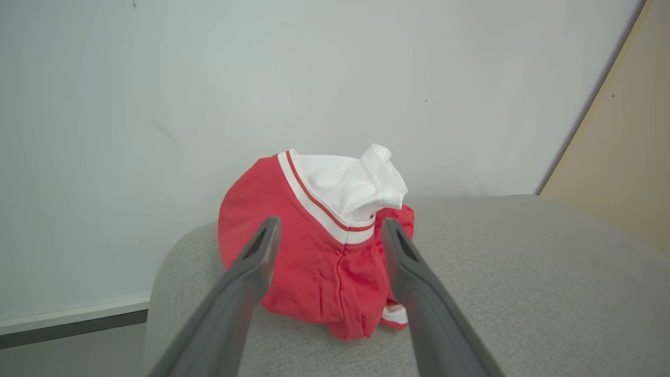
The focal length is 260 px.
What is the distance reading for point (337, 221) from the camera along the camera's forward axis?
0.187 meters

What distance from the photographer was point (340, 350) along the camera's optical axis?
0.694 feet

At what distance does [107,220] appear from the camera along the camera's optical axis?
0.425 meters

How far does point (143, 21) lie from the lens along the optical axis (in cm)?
32.0

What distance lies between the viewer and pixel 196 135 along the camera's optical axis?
41.9 cm

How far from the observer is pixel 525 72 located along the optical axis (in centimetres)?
64.7

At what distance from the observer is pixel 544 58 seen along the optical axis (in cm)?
65.2

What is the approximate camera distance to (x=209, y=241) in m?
0.329

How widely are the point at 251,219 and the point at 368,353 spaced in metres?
0.149

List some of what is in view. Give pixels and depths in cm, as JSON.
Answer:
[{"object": "seat", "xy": [524, 272], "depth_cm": 32.8}, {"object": "clothing", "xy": [319, 272], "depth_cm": 19.2}]

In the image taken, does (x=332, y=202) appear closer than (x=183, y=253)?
Yes

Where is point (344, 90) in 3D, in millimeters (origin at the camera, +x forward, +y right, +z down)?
(483, 18, -223)

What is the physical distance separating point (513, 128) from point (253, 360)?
89.6cm

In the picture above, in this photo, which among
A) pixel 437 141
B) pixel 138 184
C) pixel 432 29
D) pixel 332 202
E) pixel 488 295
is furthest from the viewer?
pixel 437 141

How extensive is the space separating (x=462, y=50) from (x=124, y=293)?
874 millimetres

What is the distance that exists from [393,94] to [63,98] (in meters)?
0.537

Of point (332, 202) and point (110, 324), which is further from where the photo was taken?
point (110, 324)

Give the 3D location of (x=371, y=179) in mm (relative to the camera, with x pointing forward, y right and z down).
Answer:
(199, 29, -22)
